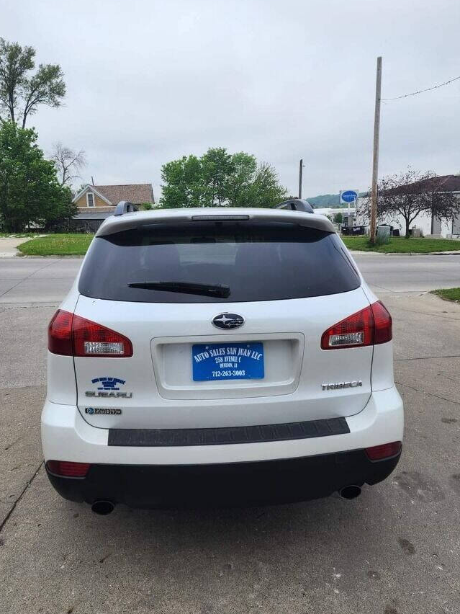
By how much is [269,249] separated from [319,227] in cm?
35

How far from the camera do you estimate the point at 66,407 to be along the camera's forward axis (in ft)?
7.19

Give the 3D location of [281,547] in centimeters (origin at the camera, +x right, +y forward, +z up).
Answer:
(27, 247, -125)

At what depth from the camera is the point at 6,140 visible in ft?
132

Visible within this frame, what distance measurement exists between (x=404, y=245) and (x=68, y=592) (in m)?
25.6

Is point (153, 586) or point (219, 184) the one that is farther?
point (219, 184)

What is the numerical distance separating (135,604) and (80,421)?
2.74 ft

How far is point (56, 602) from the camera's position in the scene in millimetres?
2110

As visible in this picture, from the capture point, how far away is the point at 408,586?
2.19 metres

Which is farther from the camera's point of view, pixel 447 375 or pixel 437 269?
pixel 437 269

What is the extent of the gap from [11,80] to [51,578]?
186ft

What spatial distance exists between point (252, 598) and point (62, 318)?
1.55 m

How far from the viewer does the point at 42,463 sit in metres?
3.29

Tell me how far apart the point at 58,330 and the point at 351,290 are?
1.43m

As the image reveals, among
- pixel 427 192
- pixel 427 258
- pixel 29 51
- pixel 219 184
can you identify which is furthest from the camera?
pixel 219 184

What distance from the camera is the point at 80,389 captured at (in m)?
2.18

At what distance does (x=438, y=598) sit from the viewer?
2.12 m

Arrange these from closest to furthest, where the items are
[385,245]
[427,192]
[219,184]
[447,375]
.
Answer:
[447,375] < [385,245] < [427,192] < [219,184]

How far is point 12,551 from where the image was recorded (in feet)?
7.95

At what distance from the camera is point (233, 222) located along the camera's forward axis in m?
2.46

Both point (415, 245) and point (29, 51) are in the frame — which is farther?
point (29, 51)

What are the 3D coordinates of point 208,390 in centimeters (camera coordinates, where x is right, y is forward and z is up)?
(-10, 217, -38)

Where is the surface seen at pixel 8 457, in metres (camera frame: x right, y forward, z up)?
(-1.57, 3.37, -1.07)
